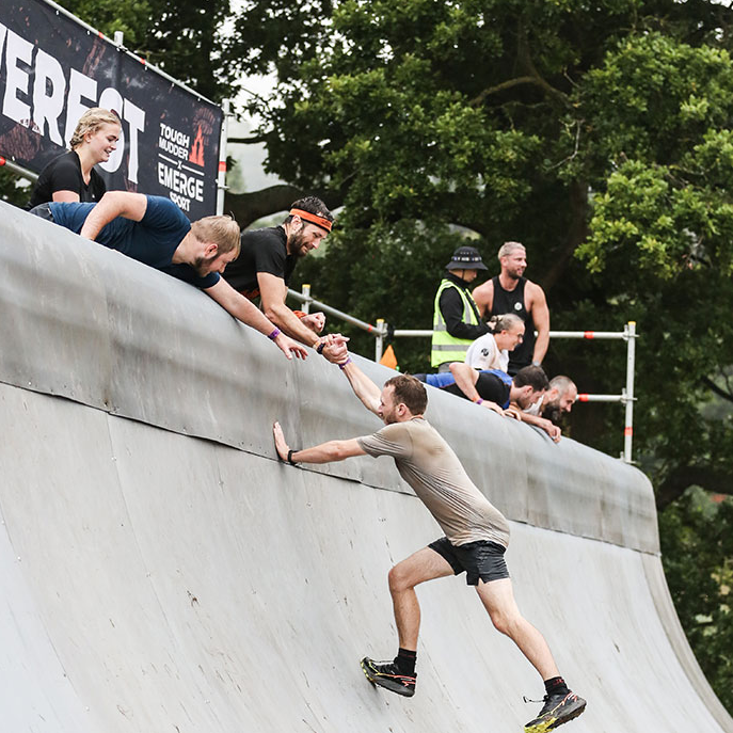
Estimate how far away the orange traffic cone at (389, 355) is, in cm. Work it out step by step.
Endpoints: (390, 344), (390, 369)
Physical size ≈ 23.4 cm
Size in the image = 369 - 344 = 25 px
Focal length ≈ 2730 px
Distance from the camera = focal length · physical size / size in the image = 2730 · 23.4 / 25 = 2555.3 cm
